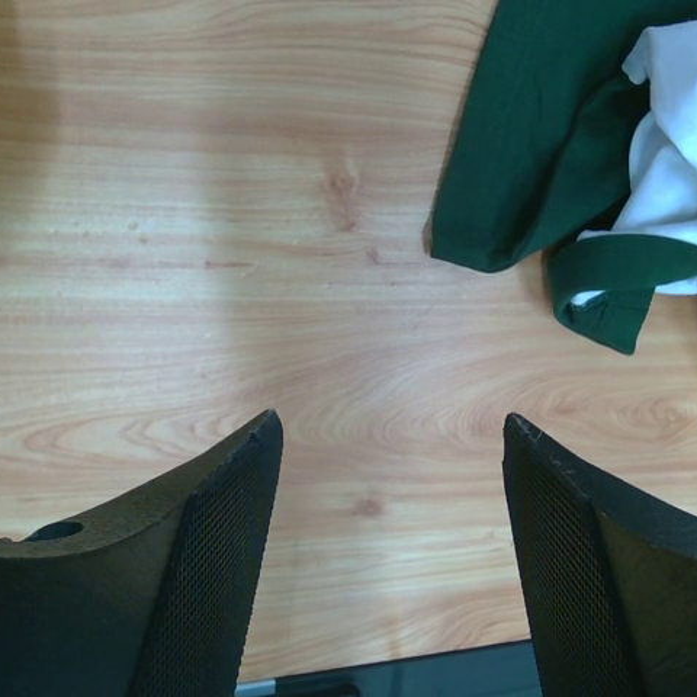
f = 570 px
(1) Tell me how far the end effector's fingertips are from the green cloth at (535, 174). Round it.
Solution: 18 centimetres.
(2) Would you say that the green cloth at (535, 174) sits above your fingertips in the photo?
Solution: Yes.
